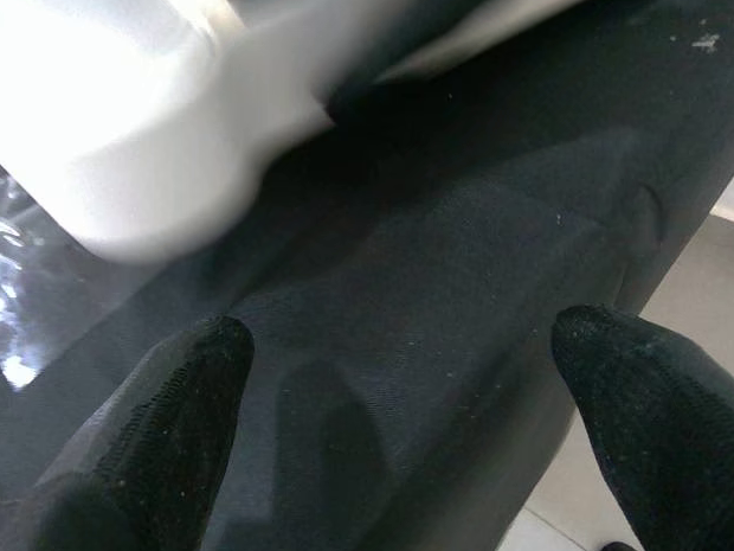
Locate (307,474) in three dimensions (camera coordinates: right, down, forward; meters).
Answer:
(-0.015, 0.052, 0.126)

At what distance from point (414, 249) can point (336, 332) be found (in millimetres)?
39

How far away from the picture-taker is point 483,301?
0.149 meters

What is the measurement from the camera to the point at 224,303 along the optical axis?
15.6 cm

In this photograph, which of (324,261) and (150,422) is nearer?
(150,422)

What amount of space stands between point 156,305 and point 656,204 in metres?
0.174

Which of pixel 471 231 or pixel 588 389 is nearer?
pixel 588 389

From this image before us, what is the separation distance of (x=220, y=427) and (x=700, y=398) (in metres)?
0.074

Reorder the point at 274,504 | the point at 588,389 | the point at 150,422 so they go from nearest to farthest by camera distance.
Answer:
1. the point at 150,422
2. the point at 588,389
3. the point at 274,504

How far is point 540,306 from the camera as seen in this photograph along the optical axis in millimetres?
148

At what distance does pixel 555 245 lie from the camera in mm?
157

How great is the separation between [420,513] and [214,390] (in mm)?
72

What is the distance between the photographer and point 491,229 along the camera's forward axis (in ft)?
0.537

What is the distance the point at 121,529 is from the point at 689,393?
0.246 ft

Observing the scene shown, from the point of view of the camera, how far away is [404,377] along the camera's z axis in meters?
0.139

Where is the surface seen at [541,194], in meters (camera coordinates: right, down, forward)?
(0.061, -0.028, 0.169)

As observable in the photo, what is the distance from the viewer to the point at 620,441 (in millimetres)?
79

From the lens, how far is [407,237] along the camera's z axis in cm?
16.6

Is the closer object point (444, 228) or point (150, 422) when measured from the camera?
point (150, 422)

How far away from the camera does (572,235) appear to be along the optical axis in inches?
6.25

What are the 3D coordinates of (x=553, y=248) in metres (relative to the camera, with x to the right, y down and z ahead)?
(0.061, -0.009, 0.157)

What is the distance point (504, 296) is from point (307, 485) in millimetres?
79

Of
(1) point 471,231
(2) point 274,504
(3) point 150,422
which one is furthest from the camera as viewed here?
(1) point 471,231
